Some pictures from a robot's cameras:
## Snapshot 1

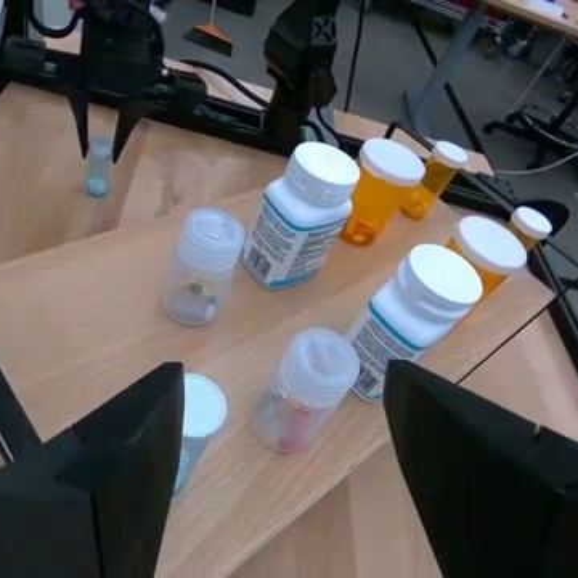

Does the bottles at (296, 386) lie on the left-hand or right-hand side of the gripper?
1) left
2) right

2)

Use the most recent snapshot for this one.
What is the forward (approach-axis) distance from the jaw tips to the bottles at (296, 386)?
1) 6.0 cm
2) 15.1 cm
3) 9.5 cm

3)

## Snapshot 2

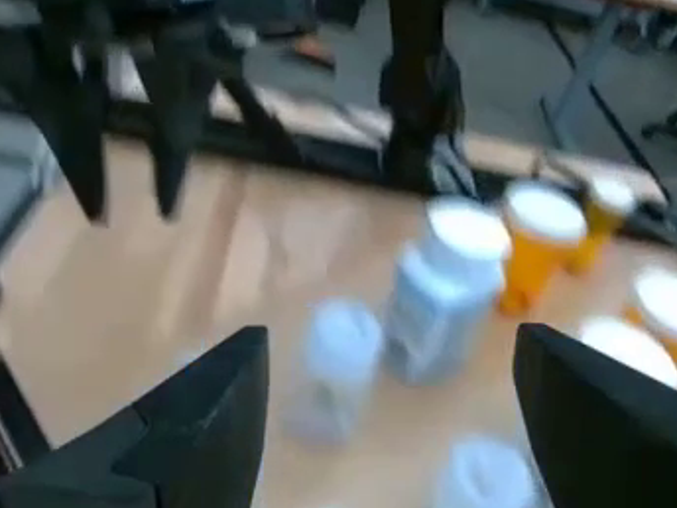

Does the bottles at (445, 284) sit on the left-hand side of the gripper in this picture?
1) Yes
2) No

2)

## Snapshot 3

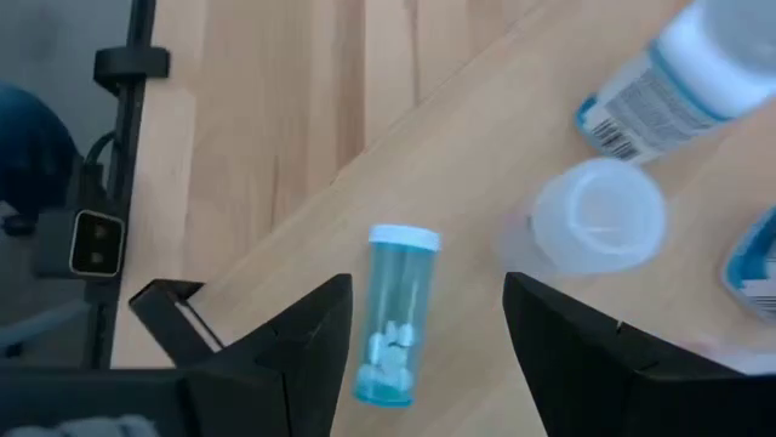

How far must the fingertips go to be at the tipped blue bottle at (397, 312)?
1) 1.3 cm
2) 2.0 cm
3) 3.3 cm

3)

